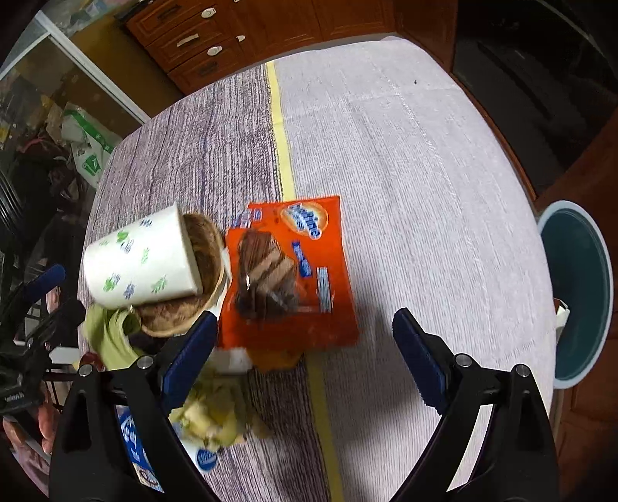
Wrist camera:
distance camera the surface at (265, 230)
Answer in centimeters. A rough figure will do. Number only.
14

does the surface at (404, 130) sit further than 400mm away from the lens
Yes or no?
No

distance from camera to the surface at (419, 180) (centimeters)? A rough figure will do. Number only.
16

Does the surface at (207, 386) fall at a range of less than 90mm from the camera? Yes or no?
No

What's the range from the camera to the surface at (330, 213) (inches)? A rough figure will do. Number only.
6

